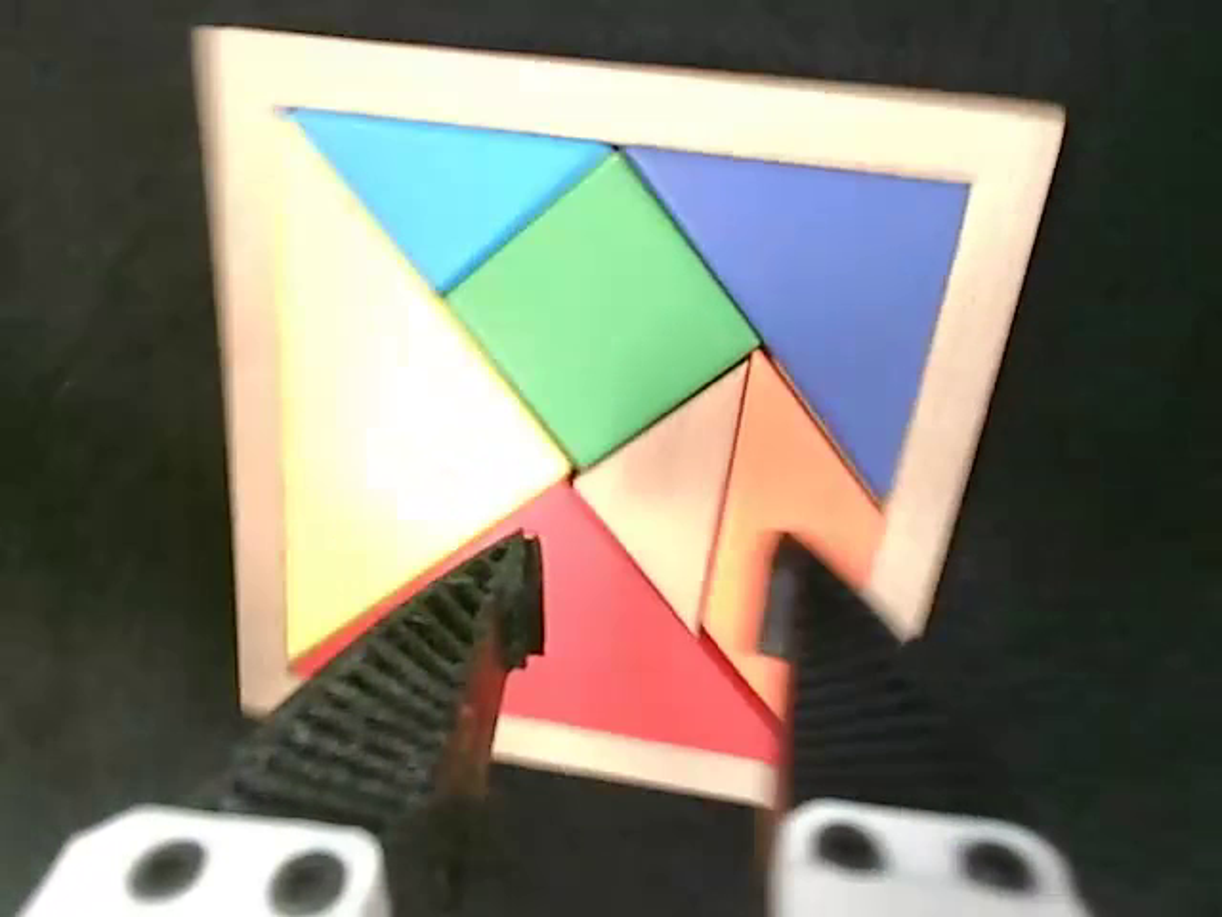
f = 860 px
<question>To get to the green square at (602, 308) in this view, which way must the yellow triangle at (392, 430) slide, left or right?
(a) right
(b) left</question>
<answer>a</answer>
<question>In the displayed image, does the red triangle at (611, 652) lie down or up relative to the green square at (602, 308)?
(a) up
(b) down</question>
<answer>b</answer>
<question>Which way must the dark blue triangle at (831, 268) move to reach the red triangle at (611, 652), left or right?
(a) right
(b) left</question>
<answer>b</answer>
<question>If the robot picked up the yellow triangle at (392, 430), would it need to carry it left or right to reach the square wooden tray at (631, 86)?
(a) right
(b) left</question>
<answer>a</answer>
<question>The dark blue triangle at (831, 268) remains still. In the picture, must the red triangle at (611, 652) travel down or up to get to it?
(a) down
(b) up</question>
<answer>b</answer>
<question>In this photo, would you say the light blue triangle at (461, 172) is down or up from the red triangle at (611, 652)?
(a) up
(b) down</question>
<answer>a</answer>
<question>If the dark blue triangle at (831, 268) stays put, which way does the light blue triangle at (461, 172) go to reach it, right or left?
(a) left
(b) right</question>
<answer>b</answer>
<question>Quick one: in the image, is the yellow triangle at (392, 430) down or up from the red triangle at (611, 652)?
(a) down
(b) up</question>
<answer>b</answer>
